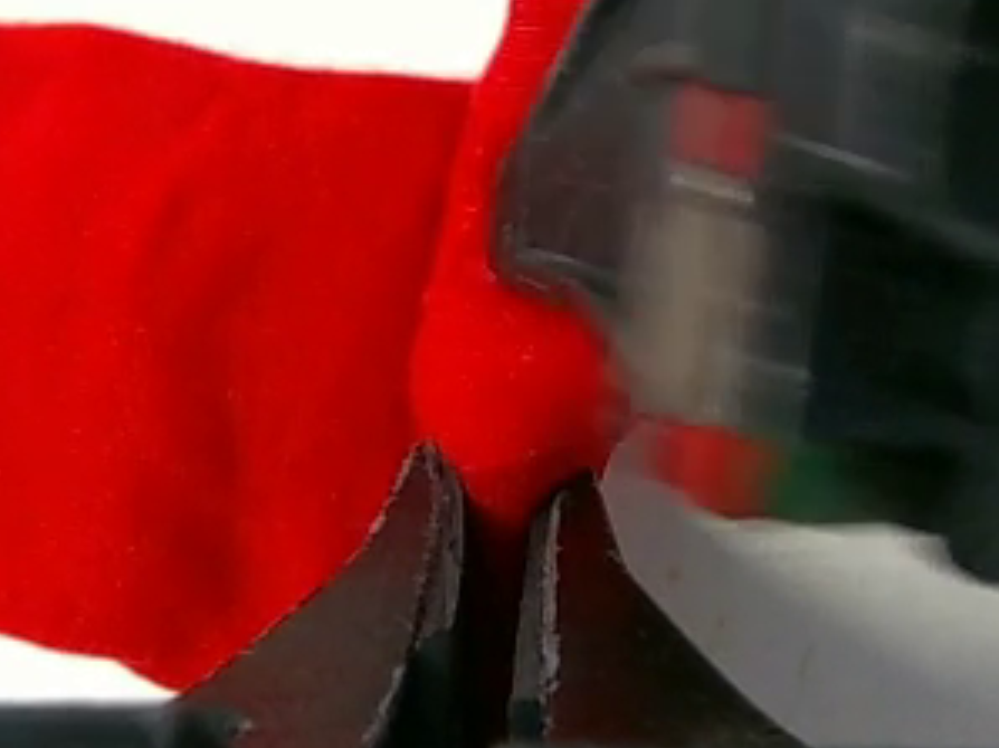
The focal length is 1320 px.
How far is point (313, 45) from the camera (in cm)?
17.7
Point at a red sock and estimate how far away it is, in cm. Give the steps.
Location: (21, 327)
Endpoints: (39, 27), (62, 644)
Span in the image = √((62 − 39)² + (644 − 27)²) = 617 px
Physical span ≈ 8.5 cm
Distance = focal length × physical span / span in the image = 1320 × 8.5 / 617 = 18.2 cm
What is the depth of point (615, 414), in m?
0.137
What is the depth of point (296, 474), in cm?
16.3
